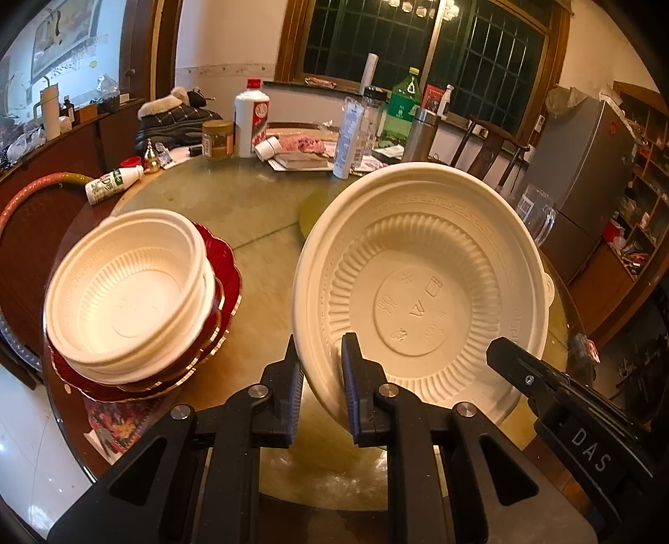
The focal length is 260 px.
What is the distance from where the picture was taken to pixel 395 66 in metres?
1.272

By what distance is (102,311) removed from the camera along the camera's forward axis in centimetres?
15.8

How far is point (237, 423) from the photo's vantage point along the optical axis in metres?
0.063

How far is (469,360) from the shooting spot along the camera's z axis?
0.141 meters

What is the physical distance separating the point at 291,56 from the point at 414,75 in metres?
1.092

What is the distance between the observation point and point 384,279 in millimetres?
152

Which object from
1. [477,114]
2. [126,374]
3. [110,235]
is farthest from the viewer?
[477,114]

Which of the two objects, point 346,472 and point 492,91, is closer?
point 346,472

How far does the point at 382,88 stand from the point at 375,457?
6.277 feet

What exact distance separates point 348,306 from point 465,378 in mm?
91

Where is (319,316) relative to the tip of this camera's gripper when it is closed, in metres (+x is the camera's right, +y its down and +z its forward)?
(-0.001, -0.017, -0.024)

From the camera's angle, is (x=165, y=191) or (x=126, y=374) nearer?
(x=126, y=374)

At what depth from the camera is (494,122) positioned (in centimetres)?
142.4

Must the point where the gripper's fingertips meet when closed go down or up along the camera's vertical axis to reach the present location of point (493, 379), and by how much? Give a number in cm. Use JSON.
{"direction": "down", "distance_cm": 3.0}

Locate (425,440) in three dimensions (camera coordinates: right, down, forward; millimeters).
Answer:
(28, 44, 54)

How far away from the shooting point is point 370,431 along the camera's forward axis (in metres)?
0.065

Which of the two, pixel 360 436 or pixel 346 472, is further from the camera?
pixel 346 472

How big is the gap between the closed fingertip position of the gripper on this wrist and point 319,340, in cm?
2.9

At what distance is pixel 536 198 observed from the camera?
373 millimetres

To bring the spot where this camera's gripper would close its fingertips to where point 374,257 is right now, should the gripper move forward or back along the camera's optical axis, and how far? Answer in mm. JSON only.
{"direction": "forward", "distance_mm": 21}

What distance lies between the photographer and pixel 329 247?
0.112 meters

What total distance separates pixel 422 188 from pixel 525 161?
2.061 metres

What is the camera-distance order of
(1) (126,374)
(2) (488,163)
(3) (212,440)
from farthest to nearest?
(2) (488,163) → (1) (126,374) → (3) (212,440)

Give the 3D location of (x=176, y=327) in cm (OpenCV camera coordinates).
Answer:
(-8.7, 3.2, 13.4)

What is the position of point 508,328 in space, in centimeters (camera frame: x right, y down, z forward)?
(12.0, 3.5, 13.2)

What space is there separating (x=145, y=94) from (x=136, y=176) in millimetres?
1234

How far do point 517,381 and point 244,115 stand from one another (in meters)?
0.594
